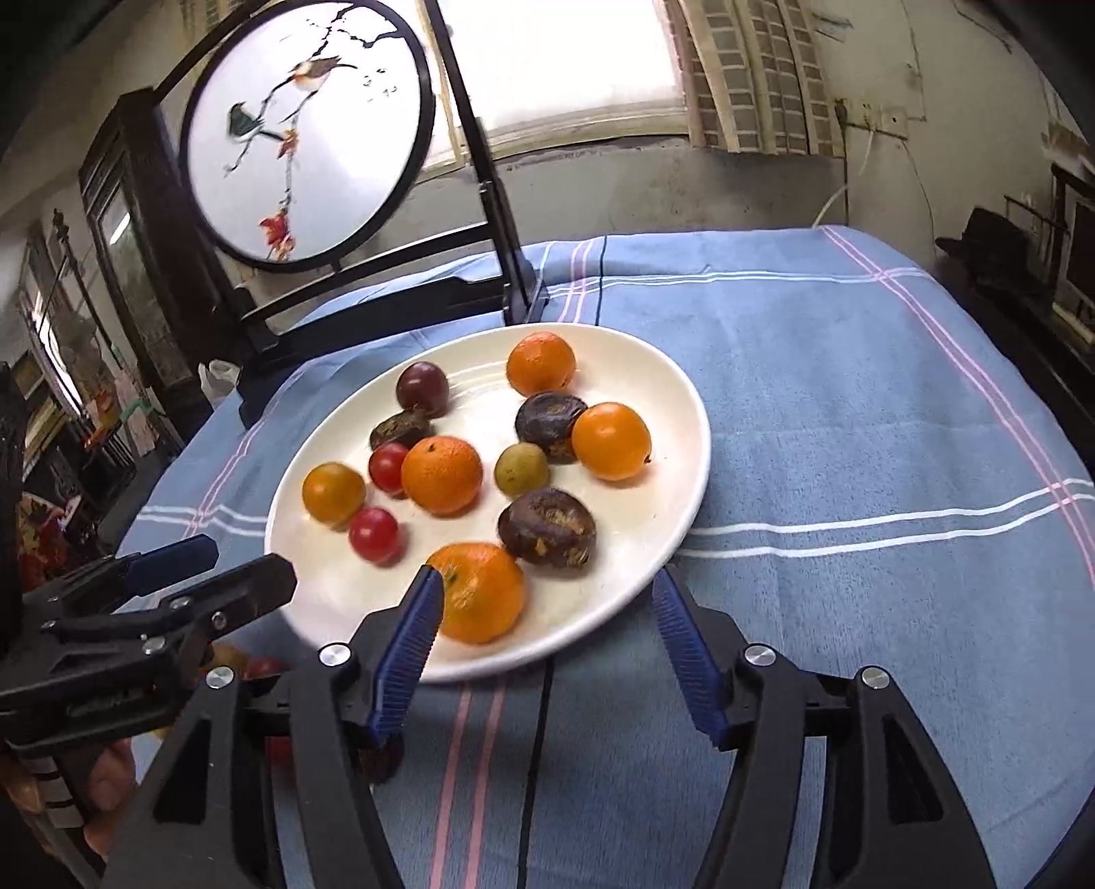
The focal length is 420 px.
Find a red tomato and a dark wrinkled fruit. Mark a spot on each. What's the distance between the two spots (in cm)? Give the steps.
Red tomato: pixel (385, 464), depth ≈ 22.9 cm
Dark wrinkled fruit: pixel (545, 526), depth ≈ 16.8 cm
Offset across the image ≈ 9.6 cm
Depth offset = 22.9 − 16.8 = 6.1 cm
Distance = √(offset across the image² + depth offset²) = √(9.6² + 6.1²) = 11.4 cm
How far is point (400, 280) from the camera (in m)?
0.58
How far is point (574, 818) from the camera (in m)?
0.11
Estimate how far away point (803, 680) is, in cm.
6.3
